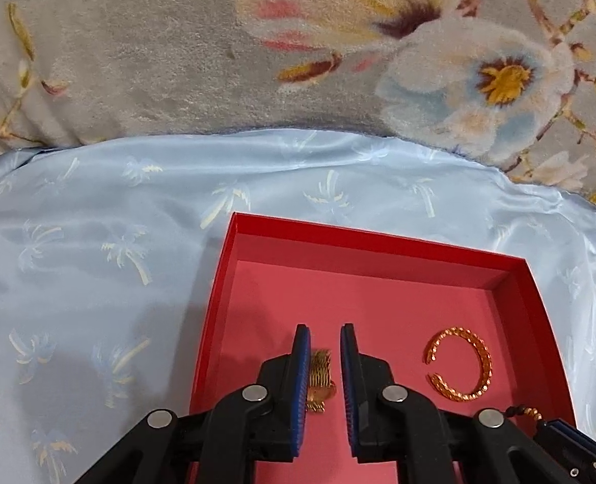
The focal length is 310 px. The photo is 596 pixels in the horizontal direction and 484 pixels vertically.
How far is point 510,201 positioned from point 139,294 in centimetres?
40.1

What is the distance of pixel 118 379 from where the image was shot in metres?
0.163

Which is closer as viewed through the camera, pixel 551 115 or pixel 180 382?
pixel 180 382

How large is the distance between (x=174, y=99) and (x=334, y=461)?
1.063 feet

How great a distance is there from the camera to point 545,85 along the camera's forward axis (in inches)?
8.93

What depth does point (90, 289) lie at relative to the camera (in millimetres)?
193

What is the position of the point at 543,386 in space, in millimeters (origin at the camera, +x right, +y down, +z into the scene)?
(184, 110, 164)

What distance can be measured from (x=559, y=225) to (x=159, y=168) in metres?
0.476

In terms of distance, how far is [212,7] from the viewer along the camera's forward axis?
0.629ft

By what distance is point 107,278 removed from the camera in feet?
0.660

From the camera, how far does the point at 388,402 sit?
7.3 centimetres

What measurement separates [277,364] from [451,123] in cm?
31.7

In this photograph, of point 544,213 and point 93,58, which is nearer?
point 93,58

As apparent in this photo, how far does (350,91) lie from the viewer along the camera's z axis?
0.273m

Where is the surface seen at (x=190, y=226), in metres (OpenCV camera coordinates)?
(-0.085, -0.012, 0.237)

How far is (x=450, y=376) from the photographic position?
195 millimetres

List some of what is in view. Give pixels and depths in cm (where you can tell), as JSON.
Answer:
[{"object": "gold watch", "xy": [319, 379], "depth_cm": 17.8}, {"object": "gold open bangle", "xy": [459, 364]}, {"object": "grey floral blanket", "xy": [324, 23], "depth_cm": 21.1}, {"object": "red tray", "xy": [365, 247], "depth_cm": 22.0}, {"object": "satin sheet", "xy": [70, 277], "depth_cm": 19.2}]

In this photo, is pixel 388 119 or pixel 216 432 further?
pixel 388 119
